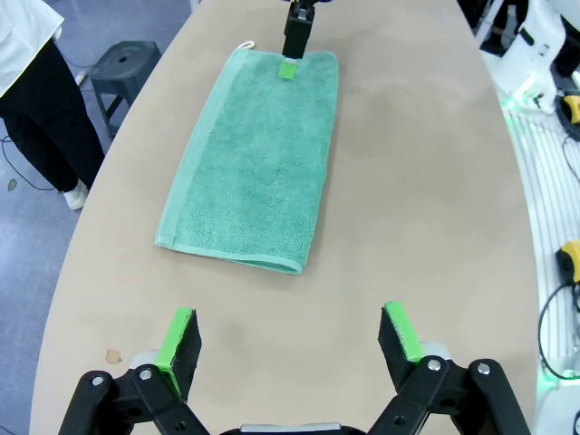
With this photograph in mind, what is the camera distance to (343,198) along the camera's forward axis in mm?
383

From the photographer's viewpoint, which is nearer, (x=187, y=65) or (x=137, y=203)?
(x=137, y=203)

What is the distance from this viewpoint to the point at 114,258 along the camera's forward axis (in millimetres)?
340

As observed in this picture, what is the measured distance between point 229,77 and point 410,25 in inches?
15.59

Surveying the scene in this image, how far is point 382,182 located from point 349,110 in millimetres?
123

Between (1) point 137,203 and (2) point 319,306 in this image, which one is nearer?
(2) point 319,306

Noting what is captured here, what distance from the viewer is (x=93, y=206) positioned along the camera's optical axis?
366 mm

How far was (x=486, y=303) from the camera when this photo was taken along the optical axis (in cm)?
33.5

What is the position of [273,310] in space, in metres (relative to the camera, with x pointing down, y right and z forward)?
(0.088, -0.016, 0.327)

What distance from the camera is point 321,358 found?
30.9 cm

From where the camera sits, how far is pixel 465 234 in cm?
37.1

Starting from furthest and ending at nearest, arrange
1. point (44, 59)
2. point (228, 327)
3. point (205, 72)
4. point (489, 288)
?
point (44, 59) > point (205, 72) > point (489, 288) > point (228, 327)

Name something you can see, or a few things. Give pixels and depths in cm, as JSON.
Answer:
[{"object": "towel", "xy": [255, 173], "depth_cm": 39.0}]

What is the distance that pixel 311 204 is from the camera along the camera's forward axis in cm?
37.5

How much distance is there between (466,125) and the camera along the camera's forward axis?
0.447 metres

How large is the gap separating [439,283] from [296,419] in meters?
0.214

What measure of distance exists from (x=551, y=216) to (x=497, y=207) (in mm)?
328

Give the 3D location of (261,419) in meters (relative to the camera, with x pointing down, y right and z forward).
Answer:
(0.190, -0.027, 0.281)
